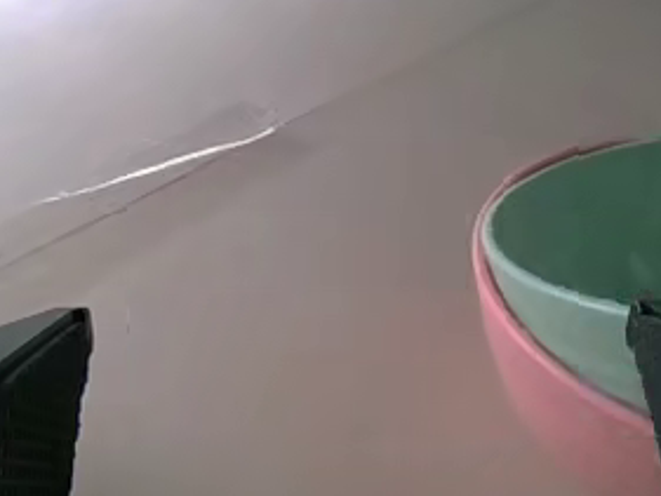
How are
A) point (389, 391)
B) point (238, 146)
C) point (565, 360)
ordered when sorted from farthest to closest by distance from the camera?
1. point (238, 146)
2. point (389, 391)
3. point (565, 360)

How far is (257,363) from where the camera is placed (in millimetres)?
276

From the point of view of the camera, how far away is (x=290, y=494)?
9.22 inches

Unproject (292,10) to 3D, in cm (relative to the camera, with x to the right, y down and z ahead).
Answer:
(-2.2, -13.6, 53.4)

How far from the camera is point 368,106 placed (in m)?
0.424

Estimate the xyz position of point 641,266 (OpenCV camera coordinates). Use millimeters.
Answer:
(89, 5, 275)

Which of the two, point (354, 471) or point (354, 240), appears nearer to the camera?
point (354, 471)

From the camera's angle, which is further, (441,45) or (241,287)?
(441,45)

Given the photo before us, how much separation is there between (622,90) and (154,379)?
0.267 metres

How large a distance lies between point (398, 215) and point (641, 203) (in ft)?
0.305

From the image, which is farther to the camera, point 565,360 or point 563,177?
point 563,177

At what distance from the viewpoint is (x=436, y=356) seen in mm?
275

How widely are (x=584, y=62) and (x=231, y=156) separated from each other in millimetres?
186

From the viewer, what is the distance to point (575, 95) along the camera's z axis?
1.403 ft

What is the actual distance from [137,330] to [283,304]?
0.153 feet

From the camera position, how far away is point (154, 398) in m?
0.263

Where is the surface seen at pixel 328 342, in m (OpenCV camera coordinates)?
(-0.001, 0.028, 0.282)

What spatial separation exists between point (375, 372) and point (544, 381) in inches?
2.79

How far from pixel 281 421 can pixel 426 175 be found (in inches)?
5.74

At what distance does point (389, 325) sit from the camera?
0.288 meters

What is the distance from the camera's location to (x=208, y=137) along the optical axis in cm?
40.1

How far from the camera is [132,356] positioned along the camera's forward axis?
27.8 cm

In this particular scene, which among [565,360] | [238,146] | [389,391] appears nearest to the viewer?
[565,360]
